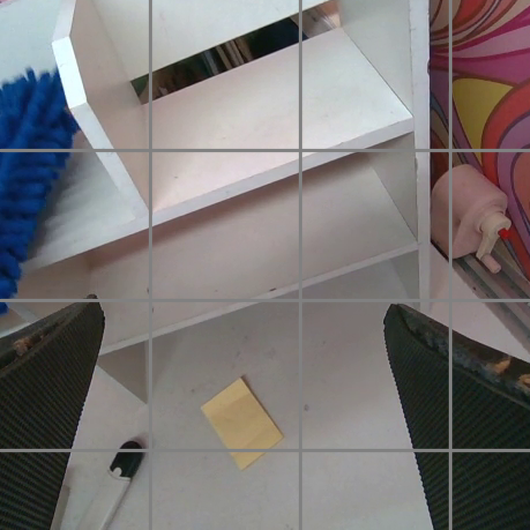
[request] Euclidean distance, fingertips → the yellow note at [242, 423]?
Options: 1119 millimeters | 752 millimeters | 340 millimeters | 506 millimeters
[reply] 340 millimeters
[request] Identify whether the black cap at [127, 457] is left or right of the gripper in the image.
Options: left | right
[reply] left
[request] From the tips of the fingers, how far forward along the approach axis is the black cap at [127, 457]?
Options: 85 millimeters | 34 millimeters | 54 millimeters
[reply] 54 millimeters
